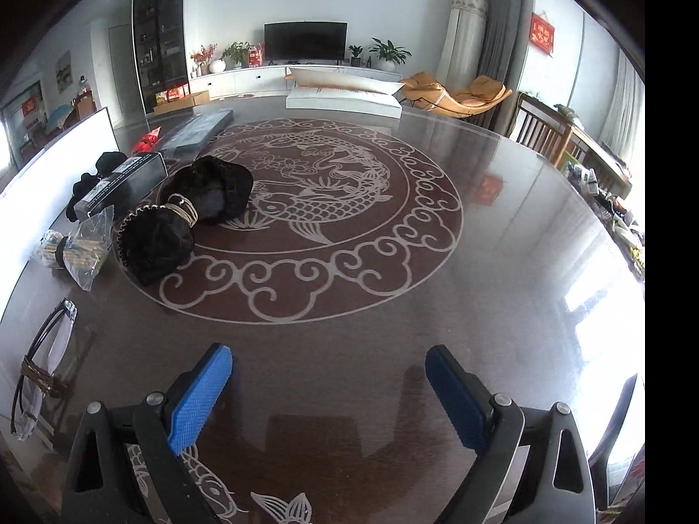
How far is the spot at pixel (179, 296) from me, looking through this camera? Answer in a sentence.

Its depth is about 13.4 centimetres.

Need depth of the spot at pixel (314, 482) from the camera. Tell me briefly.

Close to 8.2 centimetres.

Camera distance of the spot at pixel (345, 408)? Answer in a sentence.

Its depth is about 10.4 centimetres.

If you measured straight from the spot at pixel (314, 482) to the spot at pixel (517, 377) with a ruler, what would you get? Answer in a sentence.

I get 12.9 centimetres.

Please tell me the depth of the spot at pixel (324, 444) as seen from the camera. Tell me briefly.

Approximately 9.3 centimetres.

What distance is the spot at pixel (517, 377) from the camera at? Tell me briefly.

11.0 centimetres.

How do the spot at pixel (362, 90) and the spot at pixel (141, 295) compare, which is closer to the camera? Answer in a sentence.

The spot at pixel (141, 295) is closer to the camera.

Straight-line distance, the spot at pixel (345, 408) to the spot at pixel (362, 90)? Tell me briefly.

About 53.1 centimetres, straight-line.

